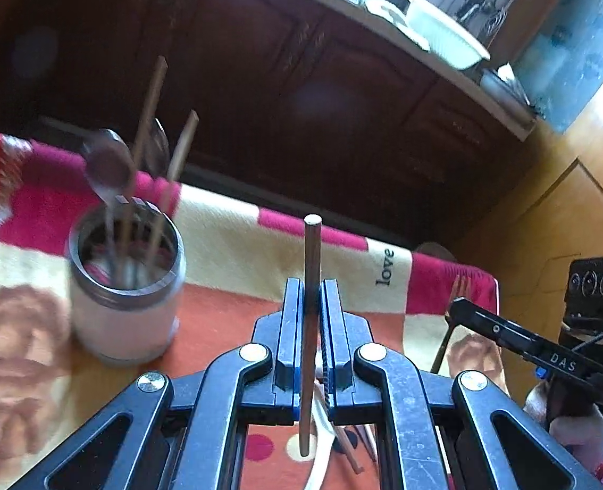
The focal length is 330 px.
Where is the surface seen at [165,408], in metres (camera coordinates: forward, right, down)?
(0.066, -0.032, 0.039)

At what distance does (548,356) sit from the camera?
16.2cm

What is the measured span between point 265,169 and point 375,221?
528mm

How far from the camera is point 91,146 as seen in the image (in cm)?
17.7

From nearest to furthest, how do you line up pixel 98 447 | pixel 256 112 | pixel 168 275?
1. pixel 98 447
2. pixel 168 275
3. pixel 256 112

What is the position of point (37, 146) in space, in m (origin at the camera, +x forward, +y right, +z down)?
(0.276, -0.307, -0.104)

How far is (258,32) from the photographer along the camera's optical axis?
2.501 feet

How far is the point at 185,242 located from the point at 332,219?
1.031 meters

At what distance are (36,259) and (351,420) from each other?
0.344 meters

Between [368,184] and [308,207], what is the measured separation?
257mm

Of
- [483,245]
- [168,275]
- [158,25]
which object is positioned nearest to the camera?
[168,275]

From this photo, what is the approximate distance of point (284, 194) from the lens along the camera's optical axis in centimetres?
124.5

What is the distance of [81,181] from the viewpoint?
29.7cm

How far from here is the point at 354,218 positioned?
1.364 meters

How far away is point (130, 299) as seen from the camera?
188 millimetres

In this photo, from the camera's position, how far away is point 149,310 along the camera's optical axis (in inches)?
8.03

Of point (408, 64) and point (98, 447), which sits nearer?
point (98, 447)

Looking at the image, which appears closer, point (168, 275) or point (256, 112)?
point (168, 275)

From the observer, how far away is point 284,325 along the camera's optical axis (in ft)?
0.312

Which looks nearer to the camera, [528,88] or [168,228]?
[168,228]

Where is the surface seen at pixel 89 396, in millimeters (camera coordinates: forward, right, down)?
(224, -187, 139)

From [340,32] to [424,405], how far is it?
946 millimetres

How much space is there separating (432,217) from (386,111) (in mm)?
591
